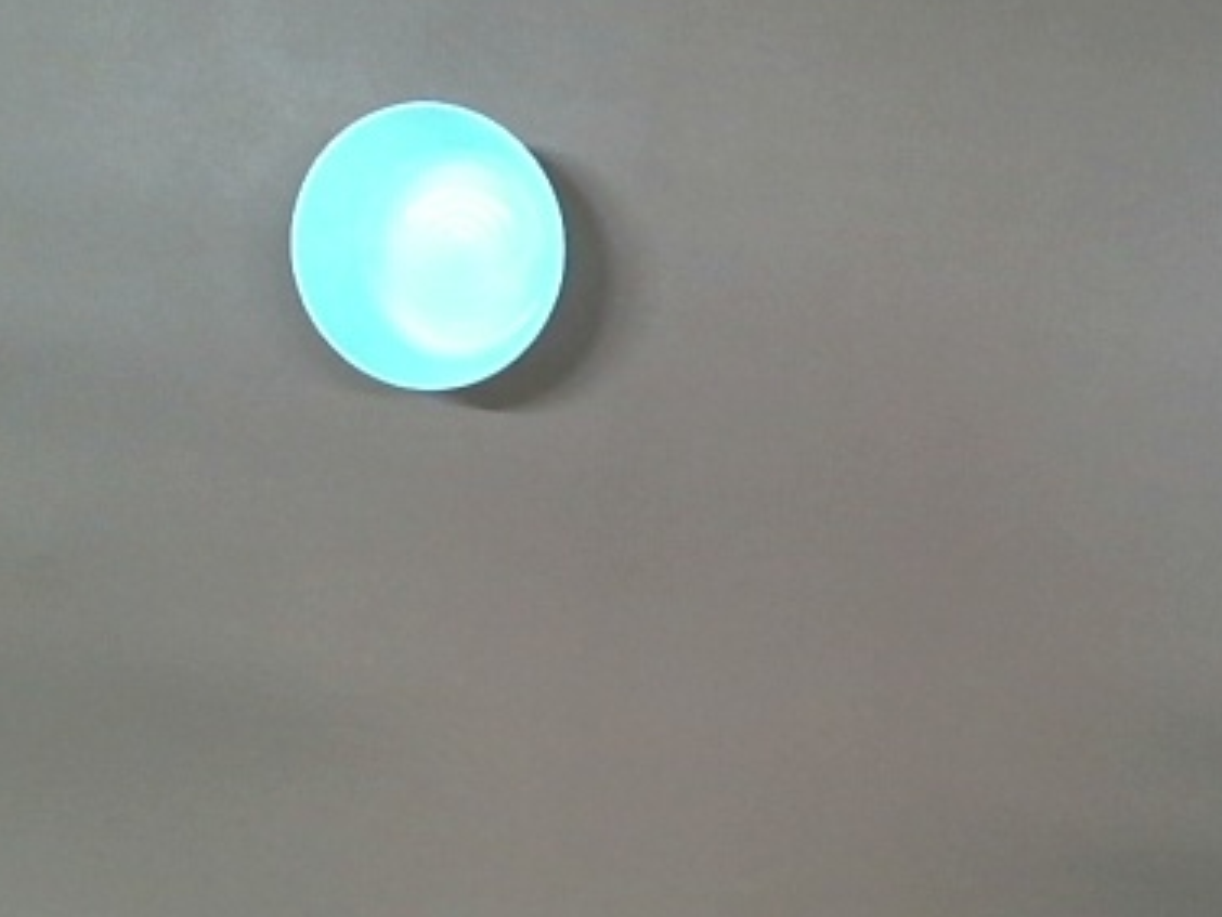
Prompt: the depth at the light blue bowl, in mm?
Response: 571

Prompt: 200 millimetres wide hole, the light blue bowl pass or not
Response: Yes.

